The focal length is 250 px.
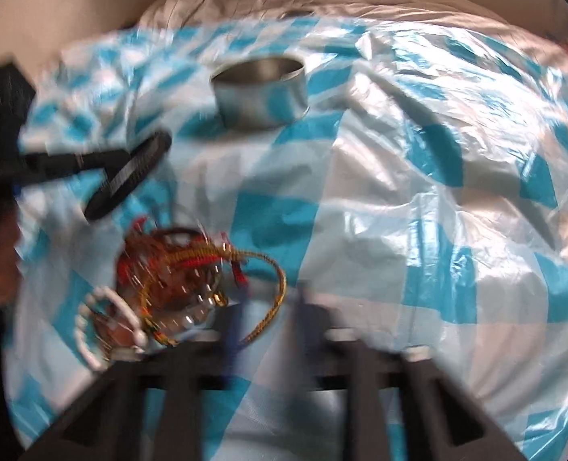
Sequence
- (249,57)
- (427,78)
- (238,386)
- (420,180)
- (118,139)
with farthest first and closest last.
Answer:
1. (249,57)
2. (118,139)
3. (427,78)
4. (420,180)
5. (238,386)

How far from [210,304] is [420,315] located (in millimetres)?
112

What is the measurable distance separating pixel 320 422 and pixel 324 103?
25.7cm

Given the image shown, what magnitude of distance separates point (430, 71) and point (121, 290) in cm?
41.9

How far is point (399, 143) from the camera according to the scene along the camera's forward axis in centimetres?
17.2

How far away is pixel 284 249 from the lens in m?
0.146

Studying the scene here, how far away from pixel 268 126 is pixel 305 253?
0.139m

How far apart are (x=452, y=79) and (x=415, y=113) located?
5.70 inches

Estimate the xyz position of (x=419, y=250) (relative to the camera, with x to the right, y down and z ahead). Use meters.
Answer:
(0.074, 0.011, 0.122)

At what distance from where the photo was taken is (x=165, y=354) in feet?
0.234

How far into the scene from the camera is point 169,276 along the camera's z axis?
141mm

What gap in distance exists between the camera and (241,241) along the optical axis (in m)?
0.159

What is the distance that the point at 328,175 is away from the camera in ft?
0.531

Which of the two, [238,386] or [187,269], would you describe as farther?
[187,269]

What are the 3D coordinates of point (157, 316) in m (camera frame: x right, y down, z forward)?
(-0.076, 0.052, 0.129)

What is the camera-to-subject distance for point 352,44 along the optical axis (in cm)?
30.3

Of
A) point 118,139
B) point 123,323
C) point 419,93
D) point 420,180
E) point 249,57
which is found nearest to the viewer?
point 123,323

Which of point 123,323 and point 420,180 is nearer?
point 123,323

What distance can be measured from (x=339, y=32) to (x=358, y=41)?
115 millimetres

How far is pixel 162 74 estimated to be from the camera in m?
0.324

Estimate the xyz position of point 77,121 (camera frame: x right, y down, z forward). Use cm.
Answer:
(-37.5, -20.1, 30.4)

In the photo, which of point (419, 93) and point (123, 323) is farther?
point (419, 93)

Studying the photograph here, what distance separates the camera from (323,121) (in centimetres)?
20.3
